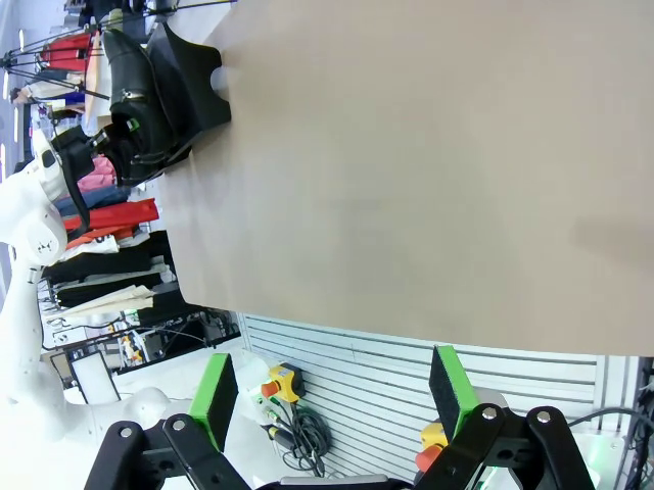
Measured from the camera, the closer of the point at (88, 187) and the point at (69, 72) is the point at (88, 187).
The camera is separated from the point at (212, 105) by 62.0 cm.
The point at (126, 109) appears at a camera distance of 54.8 cm.
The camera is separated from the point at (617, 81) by 20.6 cm.
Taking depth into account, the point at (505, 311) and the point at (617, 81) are 24.0 cm apart.
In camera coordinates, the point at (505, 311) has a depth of 33.6 cm.
